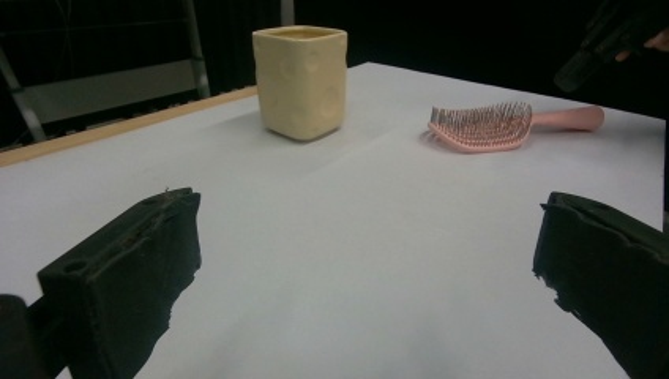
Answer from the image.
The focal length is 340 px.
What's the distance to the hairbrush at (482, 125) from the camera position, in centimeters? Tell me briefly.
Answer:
Approximately 39.8 cm.
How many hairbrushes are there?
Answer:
There is one hairbrush.
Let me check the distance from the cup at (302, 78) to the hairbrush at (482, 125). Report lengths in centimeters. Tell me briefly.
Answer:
Around 21.4 cm, point to point.
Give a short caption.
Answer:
Yellow cup and pink hairbrush before a gripper
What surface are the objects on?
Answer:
They are on a smooth white tabletop.
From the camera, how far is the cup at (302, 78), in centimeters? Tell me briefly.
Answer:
Roughly 34.4 cm.
